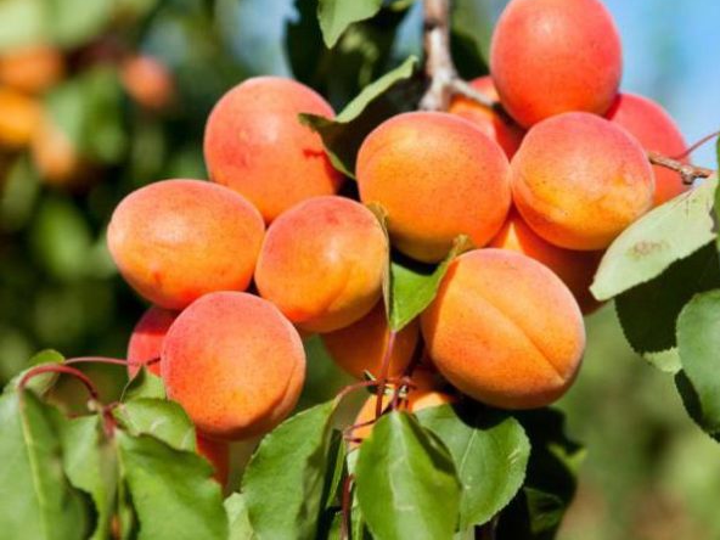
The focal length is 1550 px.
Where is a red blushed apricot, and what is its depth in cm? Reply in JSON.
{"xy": [505, 330], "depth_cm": 46.7}
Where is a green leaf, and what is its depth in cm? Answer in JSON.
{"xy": [719, 344], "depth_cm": 43.3}
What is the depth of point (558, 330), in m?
0.471
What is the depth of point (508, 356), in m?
0.464
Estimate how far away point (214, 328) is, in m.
0.461
